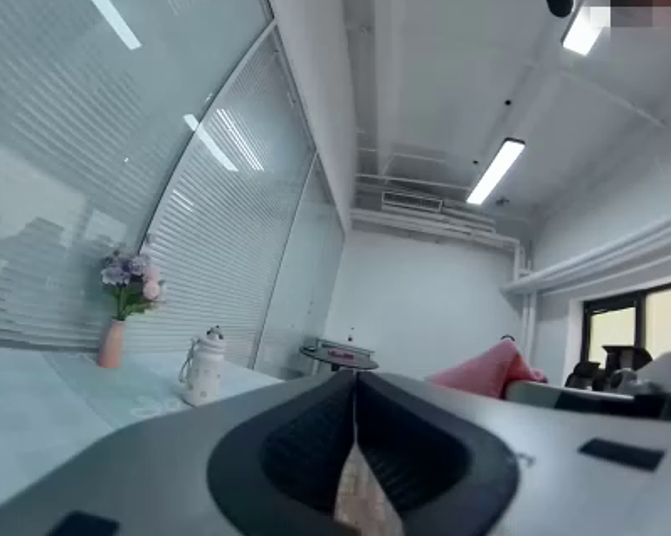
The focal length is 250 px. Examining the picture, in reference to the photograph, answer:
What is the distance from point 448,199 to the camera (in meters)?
3.666

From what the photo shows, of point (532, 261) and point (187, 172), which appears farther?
point (532, 261)

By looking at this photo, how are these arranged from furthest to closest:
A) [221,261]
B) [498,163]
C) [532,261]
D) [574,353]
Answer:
[532,261], [574,353], [498,163], [221,261]

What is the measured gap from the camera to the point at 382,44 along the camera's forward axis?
69.47 inches

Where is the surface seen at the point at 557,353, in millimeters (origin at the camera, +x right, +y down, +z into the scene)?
(3061, 1273, 2738)

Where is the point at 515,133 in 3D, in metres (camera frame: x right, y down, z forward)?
(1.946, -1.448, 2.138)

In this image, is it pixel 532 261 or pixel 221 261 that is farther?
pixel 532 261

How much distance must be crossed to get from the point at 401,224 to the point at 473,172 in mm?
1319

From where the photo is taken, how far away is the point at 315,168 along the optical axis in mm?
2116

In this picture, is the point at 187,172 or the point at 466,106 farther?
the point at 466,106

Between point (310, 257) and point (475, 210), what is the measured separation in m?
2.855

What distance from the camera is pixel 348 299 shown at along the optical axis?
3.830m

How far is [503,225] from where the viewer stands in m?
3.642

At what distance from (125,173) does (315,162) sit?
166.3cm

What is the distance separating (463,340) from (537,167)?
2.712 meters

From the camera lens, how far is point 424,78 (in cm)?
204.5

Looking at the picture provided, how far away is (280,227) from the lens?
5.682ft

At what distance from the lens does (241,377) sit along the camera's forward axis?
2.998 feet

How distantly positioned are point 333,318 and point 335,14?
3.627 m

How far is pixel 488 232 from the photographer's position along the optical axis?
139.26 inches

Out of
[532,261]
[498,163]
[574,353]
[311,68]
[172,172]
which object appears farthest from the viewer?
[532,261]

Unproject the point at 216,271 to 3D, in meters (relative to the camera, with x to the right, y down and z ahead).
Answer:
(-0.564, 0.021, 1.152)

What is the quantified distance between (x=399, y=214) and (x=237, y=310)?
2.997m
